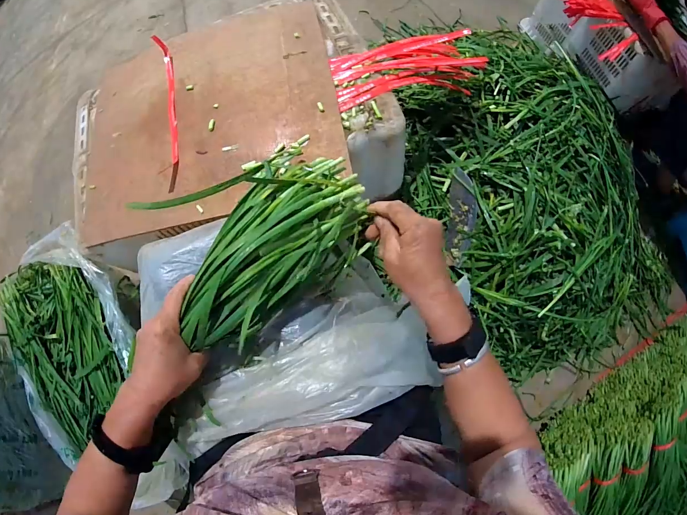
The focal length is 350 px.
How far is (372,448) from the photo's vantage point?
12.62 inches

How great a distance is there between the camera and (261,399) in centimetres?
34.2

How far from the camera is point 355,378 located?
0.352m

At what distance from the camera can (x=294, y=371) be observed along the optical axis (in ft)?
1.155

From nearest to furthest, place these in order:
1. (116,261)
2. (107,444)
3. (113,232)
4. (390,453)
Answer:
(107,444) → (390,453) → (113,232) → (116,261)

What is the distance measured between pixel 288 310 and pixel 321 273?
0.187ft

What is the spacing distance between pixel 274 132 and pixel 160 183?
186 mm

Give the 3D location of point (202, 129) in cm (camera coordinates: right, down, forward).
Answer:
(-20.8, -19.5, 45.9)

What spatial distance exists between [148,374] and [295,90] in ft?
1.400

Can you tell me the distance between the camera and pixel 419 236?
1.040 ft

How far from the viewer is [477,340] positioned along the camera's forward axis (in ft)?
1.061

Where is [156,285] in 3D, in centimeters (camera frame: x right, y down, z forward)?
(-22.1, 3.3, 36.5)

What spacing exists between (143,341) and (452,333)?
1.012 ft

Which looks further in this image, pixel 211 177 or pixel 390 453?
pixel 211 177

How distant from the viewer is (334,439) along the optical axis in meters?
0.328

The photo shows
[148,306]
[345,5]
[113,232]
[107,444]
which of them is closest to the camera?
[107,444]

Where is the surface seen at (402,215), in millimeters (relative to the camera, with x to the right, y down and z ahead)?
(57, -41, 331)

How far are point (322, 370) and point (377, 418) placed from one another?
0.083 meters

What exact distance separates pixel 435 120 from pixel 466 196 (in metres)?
0.198

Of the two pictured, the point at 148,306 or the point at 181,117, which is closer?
the point at 148,306

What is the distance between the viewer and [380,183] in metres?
0.606

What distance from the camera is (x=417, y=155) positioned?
0.660 meters

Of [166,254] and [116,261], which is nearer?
[166,254]
